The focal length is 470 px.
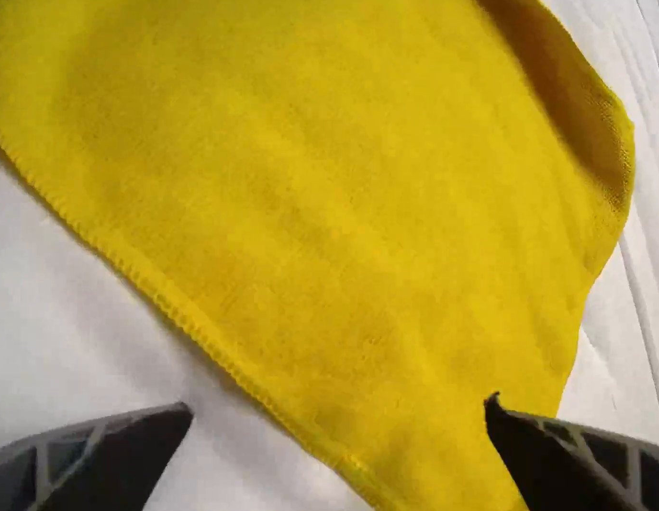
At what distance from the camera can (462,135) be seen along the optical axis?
18.8 cm

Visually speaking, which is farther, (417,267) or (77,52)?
(417,267)

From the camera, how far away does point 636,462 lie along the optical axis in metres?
0.071

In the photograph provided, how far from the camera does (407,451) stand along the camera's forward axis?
0.140m

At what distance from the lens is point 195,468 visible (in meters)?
0.099

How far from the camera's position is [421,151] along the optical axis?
0.169 metres

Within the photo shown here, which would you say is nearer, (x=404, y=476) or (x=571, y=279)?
(x=404, y=476)

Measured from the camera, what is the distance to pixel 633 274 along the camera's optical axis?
340 millimetres

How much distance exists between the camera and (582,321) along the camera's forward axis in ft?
0.880

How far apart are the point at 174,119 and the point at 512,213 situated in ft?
0.472

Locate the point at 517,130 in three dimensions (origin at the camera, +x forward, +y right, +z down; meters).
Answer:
(0.220, 0.090, -0.061)

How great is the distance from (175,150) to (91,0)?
0.068 metres

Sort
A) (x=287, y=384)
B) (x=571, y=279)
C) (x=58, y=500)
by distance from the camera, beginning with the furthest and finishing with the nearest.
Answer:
(x=571, y=279)
(x=287, y=384)
(x=58, y=500)

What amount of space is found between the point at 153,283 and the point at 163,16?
0.299 feet

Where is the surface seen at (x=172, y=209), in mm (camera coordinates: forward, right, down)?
(112, -38, -12)

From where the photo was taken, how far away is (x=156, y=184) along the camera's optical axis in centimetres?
11.3

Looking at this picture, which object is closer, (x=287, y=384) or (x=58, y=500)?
(x=58, y=500)

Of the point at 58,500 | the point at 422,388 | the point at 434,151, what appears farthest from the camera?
the point at 434,151

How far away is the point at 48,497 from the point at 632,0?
0.648 m

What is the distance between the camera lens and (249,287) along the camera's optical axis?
4.60 inches

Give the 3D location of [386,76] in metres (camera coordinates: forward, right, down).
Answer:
(0.170, 0.021, -0.066)

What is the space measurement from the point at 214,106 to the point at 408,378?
0.100 metres

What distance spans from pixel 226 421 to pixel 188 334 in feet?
0.074
